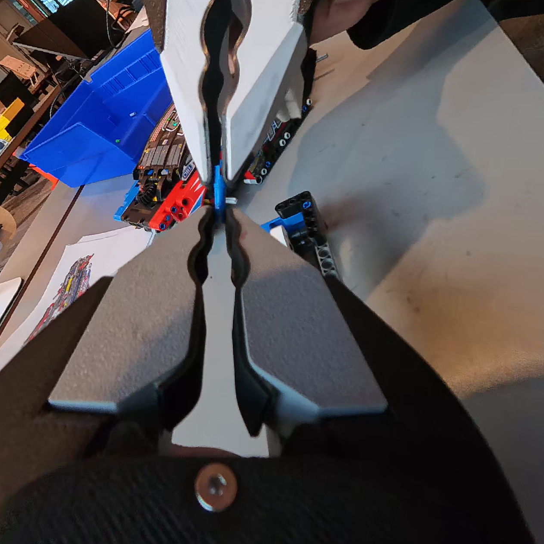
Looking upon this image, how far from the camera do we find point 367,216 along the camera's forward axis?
218 millimetres

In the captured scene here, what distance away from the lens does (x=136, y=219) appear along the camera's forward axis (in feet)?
0.904

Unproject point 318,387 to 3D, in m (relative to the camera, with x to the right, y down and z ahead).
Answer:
(0.008, 0.022, 0.072)

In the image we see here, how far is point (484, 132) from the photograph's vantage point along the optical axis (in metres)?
0.207

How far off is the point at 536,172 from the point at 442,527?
18.2 centimetres

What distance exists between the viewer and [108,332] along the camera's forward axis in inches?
2.96

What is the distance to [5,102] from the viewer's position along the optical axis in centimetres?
336.3

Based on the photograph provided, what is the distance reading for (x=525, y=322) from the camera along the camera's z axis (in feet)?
0.505

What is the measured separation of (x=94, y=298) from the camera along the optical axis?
0.083 meters

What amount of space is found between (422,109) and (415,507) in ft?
0.811

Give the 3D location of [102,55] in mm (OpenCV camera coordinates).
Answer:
(-419, -531, 749)

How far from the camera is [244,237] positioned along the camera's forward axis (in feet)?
0.367

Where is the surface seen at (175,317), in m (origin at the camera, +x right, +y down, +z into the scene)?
(-0.024, 0.010, 0.081)

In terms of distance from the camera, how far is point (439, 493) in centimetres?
6.0
